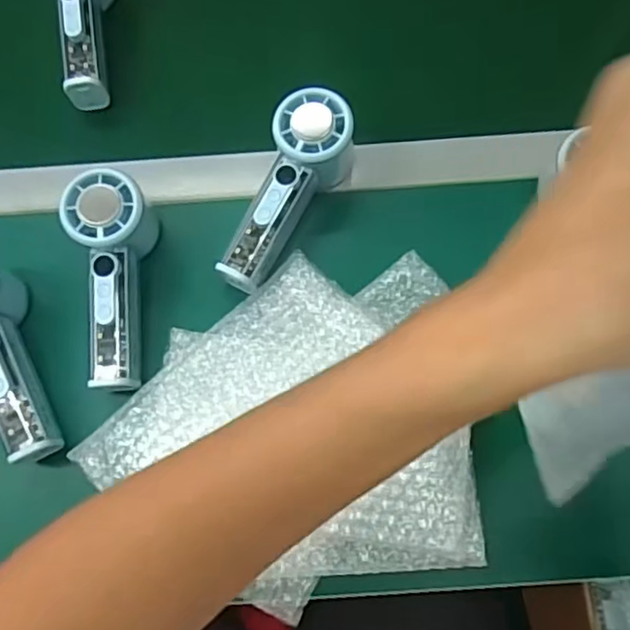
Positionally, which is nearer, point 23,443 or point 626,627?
point 23,443

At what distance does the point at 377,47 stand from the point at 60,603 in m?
0.80

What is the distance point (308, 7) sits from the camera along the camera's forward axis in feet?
2.65

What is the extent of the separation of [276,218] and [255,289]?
5.6 centimetres

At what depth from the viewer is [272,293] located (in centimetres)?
45.4

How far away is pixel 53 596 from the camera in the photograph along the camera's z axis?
0.685 feet

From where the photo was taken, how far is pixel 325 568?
405 millimetres

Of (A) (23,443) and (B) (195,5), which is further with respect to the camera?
(B) (195,5)

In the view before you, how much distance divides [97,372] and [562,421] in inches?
11.59

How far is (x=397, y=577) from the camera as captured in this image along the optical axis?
40.4 centimetres

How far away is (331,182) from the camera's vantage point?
491mm

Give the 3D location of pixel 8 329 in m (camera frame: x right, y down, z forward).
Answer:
(-0.219, 0.011, 0.440)

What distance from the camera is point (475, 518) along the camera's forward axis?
40.3 cm

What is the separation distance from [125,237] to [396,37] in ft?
1.88

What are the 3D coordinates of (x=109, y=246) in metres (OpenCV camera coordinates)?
(-0.143, -0.048, 0.429)

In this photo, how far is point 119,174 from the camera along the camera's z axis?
1.423ft

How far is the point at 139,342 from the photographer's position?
451mm

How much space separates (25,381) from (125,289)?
0.305 ft

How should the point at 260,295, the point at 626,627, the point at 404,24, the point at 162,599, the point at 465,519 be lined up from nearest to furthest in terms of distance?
the point at 162,599 < the point at 465,519 < the point at 260,295 < the point at 626,627 < the point at 404,24

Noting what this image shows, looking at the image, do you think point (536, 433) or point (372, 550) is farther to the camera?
point (372, 550)

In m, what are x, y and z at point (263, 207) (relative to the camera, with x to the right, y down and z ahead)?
(-0.037, -0.078, 0.443)

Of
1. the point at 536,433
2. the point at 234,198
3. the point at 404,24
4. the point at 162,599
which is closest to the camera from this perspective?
the point at 162,599
